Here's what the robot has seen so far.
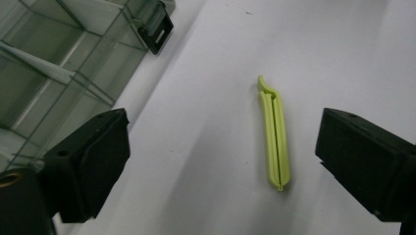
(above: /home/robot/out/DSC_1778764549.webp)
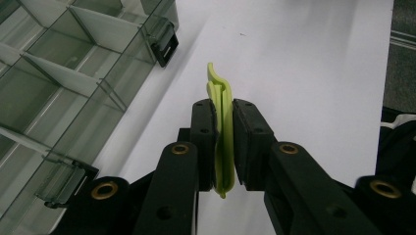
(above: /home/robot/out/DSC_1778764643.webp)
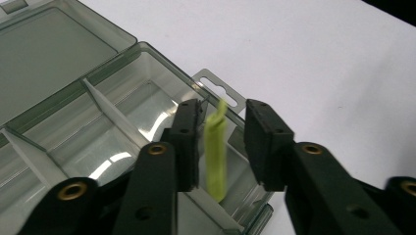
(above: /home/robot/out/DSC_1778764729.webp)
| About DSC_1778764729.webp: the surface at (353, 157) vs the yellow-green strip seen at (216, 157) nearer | the yellow-green strip seen at (216, 157) |
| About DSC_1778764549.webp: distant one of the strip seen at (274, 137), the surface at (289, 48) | the surface at (289, 48) |
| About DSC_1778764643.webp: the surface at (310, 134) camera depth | 15.3 centimeters |
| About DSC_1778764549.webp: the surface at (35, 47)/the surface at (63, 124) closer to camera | the surface at (63, 124) |
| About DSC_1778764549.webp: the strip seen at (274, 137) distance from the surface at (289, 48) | 7.1 centimeters |
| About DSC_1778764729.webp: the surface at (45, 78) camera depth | 16.9 centimeters |
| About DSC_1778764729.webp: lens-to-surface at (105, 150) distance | 15.2 centimeters |
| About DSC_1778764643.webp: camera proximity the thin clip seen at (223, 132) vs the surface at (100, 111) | the thin clip seen at (223, 132) |
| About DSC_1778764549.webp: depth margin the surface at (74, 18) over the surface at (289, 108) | 2.8 centimeters |
